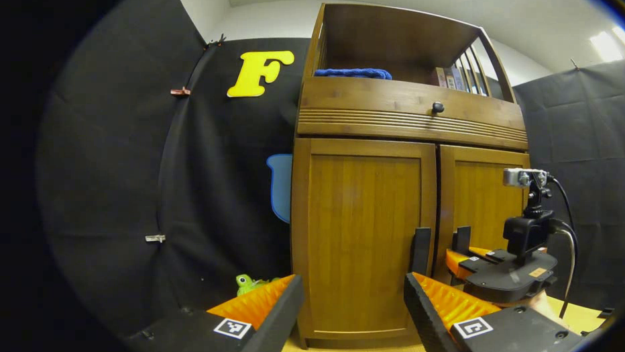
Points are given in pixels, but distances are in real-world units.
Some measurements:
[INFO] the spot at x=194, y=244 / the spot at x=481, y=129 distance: 1097 millimeters
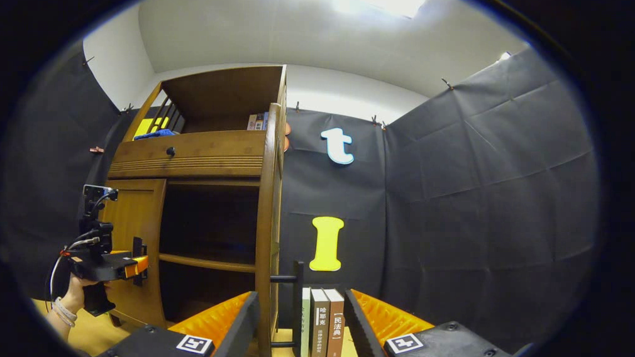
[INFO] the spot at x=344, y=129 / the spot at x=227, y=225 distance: 1007 millimeters
